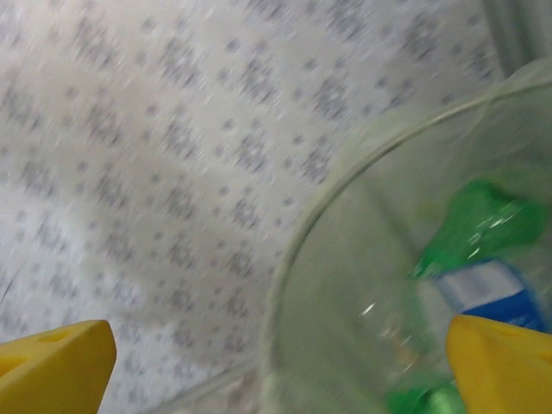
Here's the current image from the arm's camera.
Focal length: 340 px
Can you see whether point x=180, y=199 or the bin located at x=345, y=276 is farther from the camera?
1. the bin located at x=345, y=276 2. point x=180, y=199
2
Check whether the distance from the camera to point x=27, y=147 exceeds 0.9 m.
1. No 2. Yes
1
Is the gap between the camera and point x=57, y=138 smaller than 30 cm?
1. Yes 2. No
2
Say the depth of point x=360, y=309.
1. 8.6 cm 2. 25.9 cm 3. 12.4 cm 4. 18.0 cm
2
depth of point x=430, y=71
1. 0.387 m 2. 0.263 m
1
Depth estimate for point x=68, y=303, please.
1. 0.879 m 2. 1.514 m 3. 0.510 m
3
